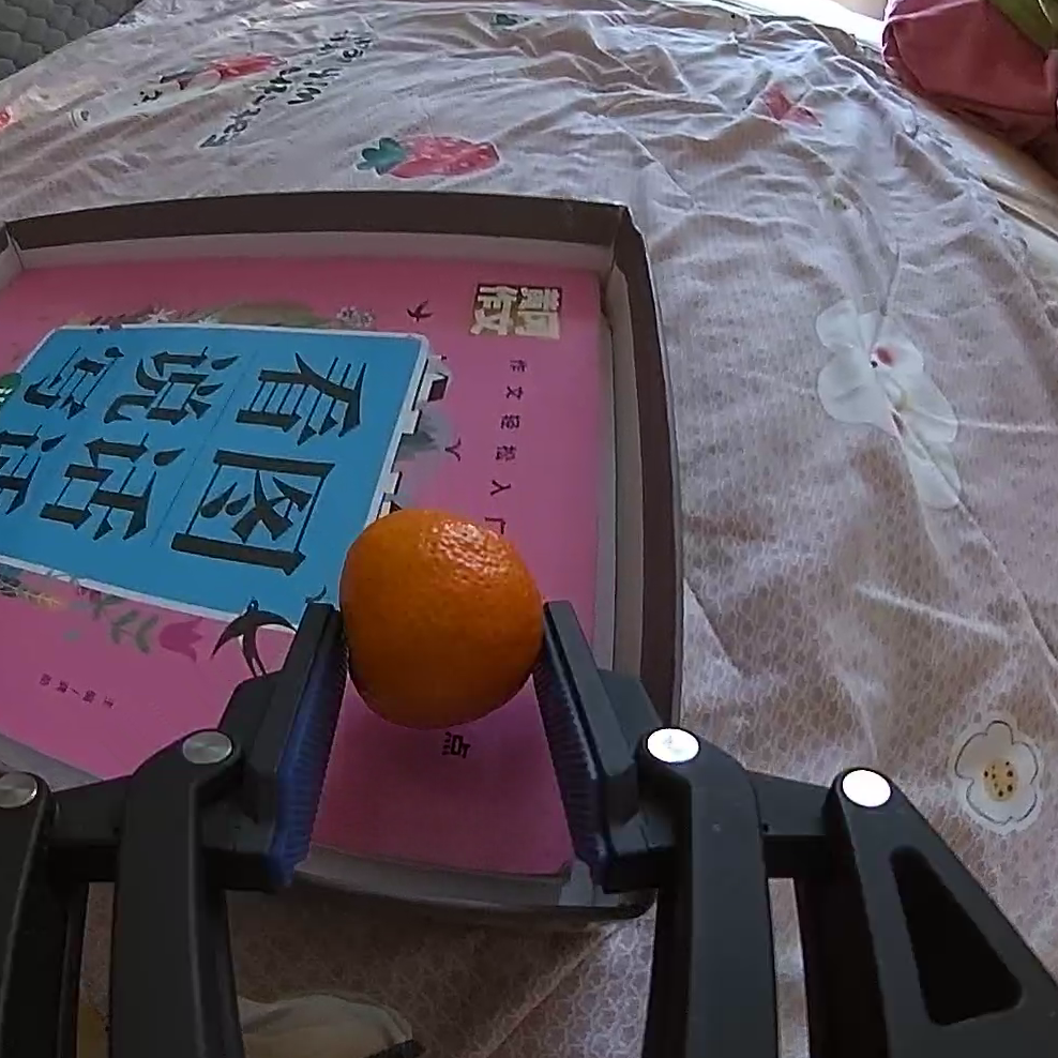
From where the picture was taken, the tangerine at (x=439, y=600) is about 4 inches away.
